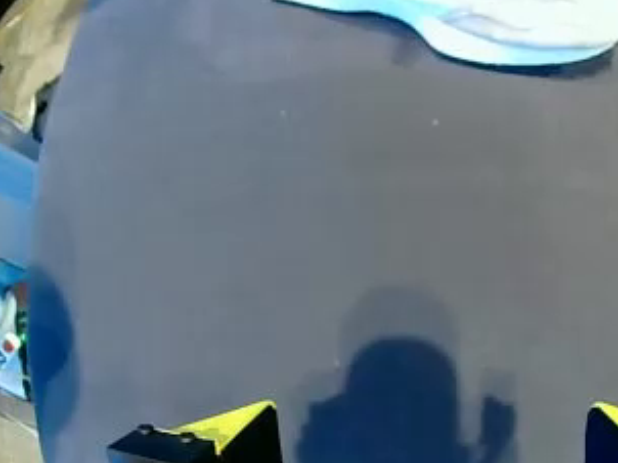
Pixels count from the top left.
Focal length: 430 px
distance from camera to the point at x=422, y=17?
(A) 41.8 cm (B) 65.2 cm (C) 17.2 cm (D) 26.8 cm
D
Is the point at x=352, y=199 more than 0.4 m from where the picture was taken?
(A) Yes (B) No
B
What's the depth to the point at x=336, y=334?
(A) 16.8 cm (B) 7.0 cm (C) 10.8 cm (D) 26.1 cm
D
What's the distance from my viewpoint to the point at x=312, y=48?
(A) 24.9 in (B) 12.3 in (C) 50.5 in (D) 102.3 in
B
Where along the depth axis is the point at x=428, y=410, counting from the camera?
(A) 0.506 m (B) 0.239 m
B
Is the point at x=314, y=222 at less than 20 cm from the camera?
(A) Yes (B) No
B
